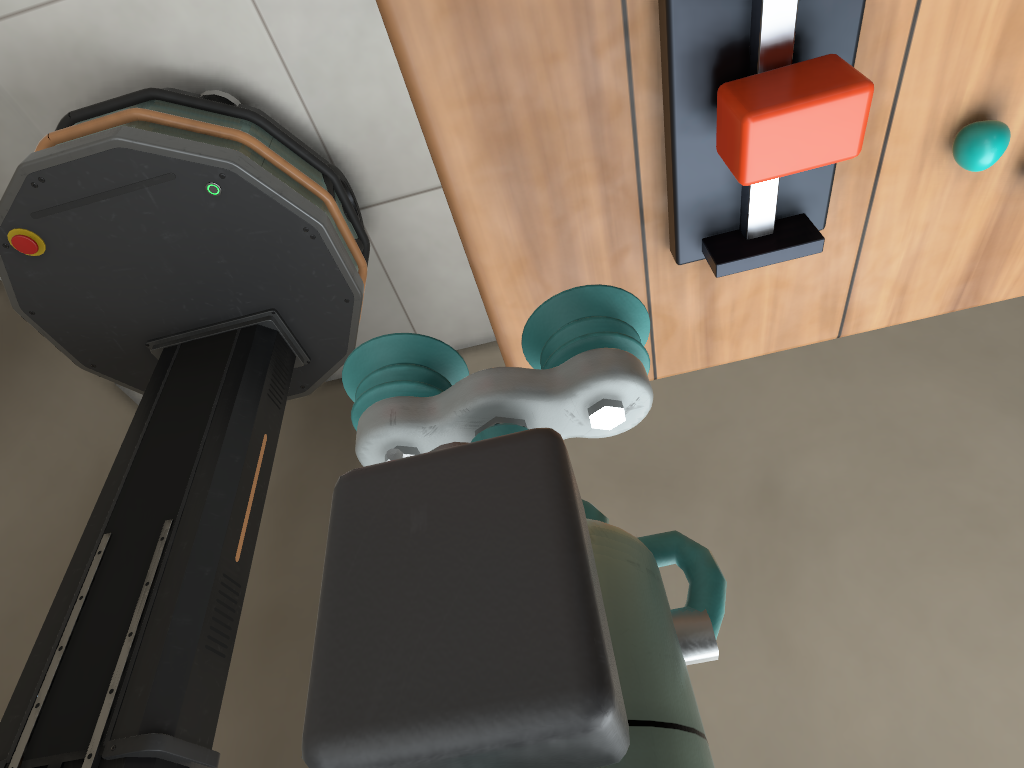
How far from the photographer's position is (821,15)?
0.887 feet

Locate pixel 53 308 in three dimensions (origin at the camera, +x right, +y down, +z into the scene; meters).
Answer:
(-0.759, -0.125, 0.989)

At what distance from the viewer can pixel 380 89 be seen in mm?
1029

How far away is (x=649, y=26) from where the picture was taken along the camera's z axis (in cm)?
28.3

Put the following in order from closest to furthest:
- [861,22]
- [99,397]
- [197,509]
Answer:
[861,22], [197,509], [99,397]

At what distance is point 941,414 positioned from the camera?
1.080 metres

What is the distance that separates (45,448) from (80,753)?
34.01 inches

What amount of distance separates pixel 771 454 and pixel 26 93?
55.95 inches

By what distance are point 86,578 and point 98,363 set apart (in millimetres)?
491

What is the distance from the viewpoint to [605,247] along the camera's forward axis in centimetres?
37.3

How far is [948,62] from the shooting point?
0.309 meters

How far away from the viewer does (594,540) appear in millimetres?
94

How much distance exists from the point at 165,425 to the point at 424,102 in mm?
804

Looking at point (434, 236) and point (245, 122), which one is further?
point (434, 236)

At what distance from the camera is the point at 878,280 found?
415mm

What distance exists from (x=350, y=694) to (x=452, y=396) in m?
0.080

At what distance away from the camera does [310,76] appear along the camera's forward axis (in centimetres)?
100.3

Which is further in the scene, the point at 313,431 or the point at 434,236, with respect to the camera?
the point at 313,431

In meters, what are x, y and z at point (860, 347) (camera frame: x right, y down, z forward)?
(0.710, -0.074, 1.217)

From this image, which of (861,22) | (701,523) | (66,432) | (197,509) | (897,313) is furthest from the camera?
(66,432)

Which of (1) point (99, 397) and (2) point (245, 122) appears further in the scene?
(1) point (99, 397)

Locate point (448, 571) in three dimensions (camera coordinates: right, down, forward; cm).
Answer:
(-0.7, 2.1, 6.6)

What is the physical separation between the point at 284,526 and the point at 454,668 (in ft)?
4.326
